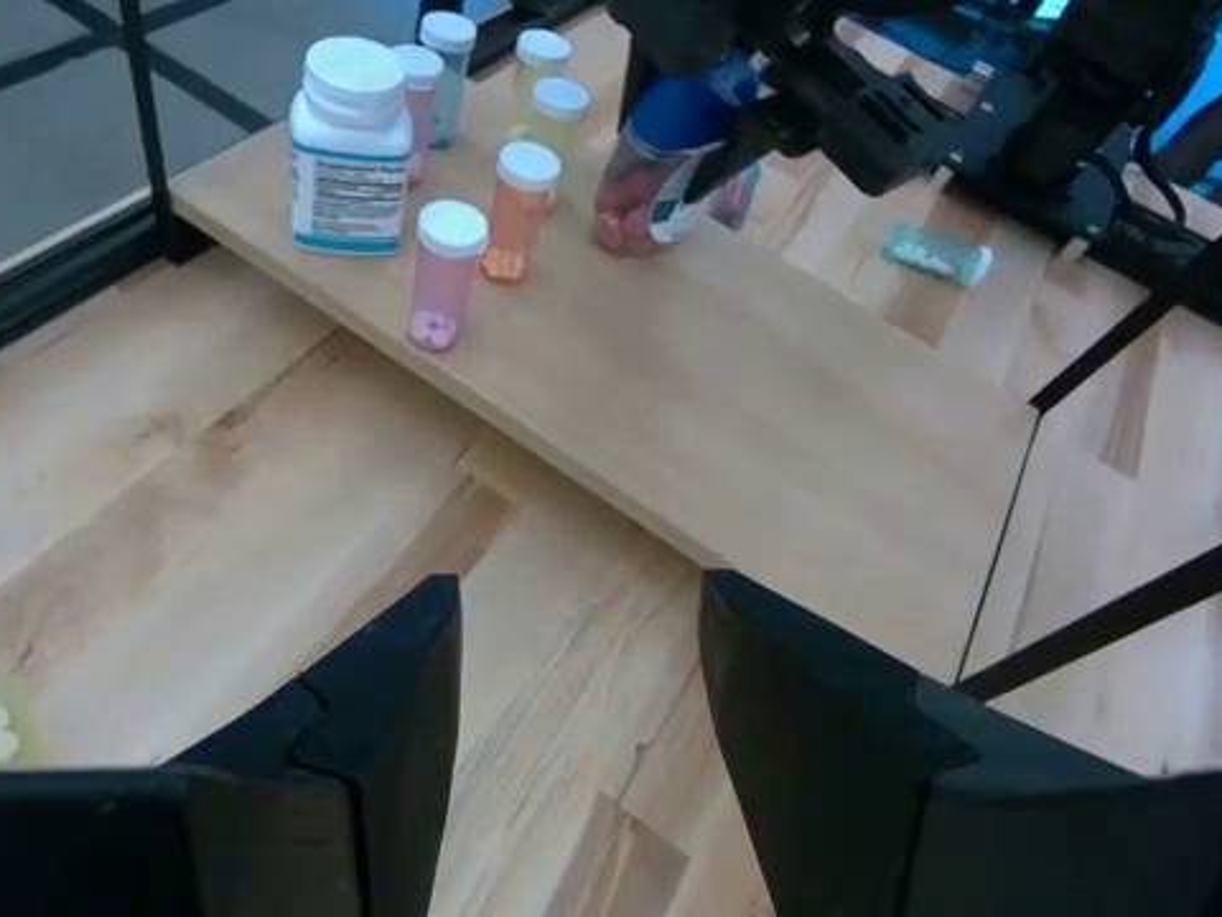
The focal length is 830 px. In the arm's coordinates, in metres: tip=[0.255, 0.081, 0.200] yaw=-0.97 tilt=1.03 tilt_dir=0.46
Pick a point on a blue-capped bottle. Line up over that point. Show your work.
Blue-capped bottle: at (686, 113)
Spot straight below the gripper: (392, 907)
Error right in the image ≈ 0.085 m
Error up in the image ≈ 0.279 m
Image right, in the arm's axes = (cos(yaw), sin(yaw)) = (cos(-0.97), sin(-0.97)) = (0.565, -0.825)
Image up, in the arm's axes = (-sin(yaw), cos(yaw)) = (0.825, 0.565)
Move = error right × image right + error up × image up = 0.085 × (0.565, -0.825) + 0.279 × (0.825, 0.565) = (0.278, 0.088) m
New position = tip + move = (0.255, 0.081) + (0.278, 0.088) = (0.533, 0.169) m
Distance to move = √(0.278² + 0.088²) = 0.292 m
Lined up already (within 0.02 m)? 0.292 ≥ 0.02, so no
